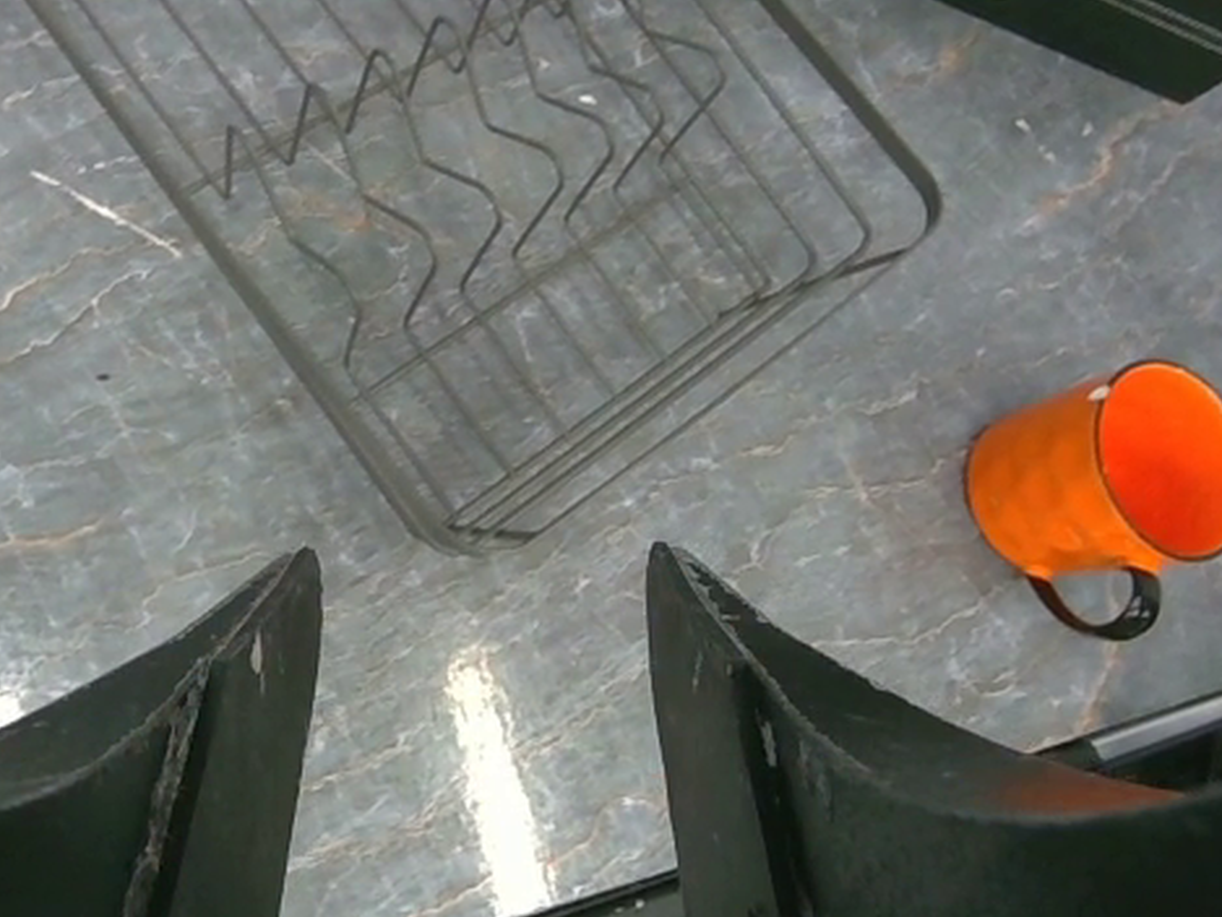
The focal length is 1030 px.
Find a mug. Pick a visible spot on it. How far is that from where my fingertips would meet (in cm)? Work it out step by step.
Where the fingertips would meet: at (482, 577), depth ≈ 14.9 cm
Mug: at (1100, 509), depth ≈ 42.6 cm
Ahead = object depth − fingertip depth = 42.6 − 14.9 = 27.7 cm
Right of the fingertips ≈ 25.7 cm
Down from the fingertips ≈ 0.7 cm
Distance = √(ahead² + right² + down²) = √(27.7² + 25.7² + 0.7²) = 37.8 cm
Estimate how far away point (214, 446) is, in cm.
40.9
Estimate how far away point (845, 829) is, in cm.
6.6
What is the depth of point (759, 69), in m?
0.533
